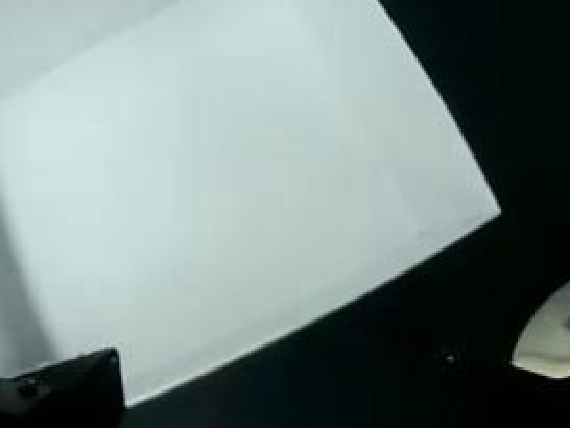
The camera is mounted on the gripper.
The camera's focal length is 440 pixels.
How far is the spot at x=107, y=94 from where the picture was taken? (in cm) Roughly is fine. 36 cm
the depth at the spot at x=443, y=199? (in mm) 267 mm
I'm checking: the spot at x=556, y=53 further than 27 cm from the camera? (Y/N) Y
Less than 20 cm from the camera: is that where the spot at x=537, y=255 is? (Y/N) N
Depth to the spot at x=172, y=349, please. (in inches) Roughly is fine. 13 in
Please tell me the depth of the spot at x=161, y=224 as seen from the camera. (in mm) 349 mm
